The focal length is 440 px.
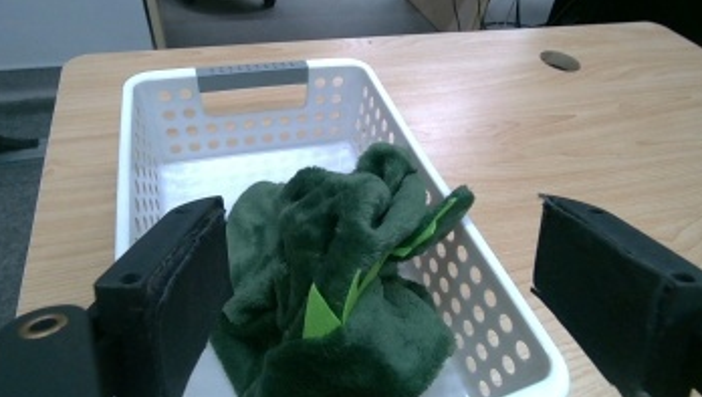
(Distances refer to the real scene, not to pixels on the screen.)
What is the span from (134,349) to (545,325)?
273 millimetres

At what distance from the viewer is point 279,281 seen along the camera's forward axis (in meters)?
0.20

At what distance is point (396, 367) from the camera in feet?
0.54

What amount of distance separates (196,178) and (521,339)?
244 mm

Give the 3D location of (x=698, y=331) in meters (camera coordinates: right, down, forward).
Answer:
(0.053, 0.020, 0.068)

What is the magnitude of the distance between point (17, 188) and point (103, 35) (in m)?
0.52

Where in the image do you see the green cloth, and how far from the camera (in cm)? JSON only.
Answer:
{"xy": [339, 299], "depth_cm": 15.9}

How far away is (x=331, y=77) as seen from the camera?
329 millimetres

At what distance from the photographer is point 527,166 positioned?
38.9 cm

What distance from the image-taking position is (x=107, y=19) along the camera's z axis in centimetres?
122.8

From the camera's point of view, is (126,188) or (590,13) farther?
(590,13)

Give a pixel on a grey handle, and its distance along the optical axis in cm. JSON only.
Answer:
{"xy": [255, 77], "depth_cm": 31.0}

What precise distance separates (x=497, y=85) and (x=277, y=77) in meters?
0.27

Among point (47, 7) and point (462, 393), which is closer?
point (462, 393)

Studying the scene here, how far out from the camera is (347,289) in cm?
16.0

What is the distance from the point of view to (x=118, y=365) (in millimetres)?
64

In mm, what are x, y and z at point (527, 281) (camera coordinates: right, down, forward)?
(121, 57, 303)

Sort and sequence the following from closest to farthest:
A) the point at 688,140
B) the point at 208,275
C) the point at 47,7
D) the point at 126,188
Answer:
the point at 208,275 → the point at 126,188 → the point at 688,140 → the point at 47,7

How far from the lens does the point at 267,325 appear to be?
212 mm
